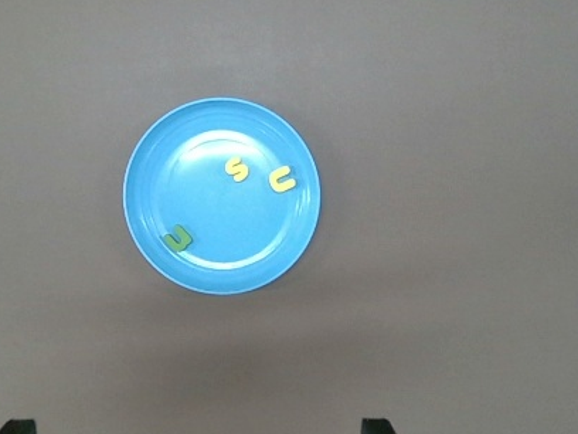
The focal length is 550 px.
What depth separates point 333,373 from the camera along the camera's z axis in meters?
0.600

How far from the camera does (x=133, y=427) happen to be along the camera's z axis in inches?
23.31

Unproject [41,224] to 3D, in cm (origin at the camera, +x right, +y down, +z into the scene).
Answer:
(-26.5, 0.8, 56.4)

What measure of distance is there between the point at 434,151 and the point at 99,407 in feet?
1.489

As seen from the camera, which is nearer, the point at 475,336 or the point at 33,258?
the point at 33,258

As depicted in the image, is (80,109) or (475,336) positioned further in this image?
(475,336)

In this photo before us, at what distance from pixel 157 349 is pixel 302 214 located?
215 mm

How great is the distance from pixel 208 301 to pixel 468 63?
1.192 ft

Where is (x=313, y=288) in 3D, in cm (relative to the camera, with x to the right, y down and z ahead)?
(2.5, 7.6, 58.9)

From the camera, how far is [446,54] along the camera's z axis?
1.885 feet

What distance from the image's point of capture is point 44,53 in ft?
1.798

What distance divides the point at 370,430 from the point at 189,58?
0.484m

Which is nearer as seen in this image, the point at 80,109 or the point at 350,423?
the point at 80,109

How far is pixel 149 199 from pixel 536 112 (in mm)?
406

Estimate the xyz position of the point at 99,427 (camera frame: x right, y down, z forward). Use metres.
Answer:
(-0.211, 0.235, 0.590)

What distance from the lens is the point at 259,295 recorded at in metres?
0.586

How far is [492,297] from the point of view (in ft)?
1.976

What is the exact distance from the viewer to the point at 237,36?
1.835 ft

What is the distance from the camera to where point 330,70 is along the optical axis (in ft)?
1.865

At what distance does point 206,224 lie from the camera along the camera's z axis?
22.36 inches

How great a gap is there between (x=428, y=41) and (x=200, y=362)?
0.411 metres
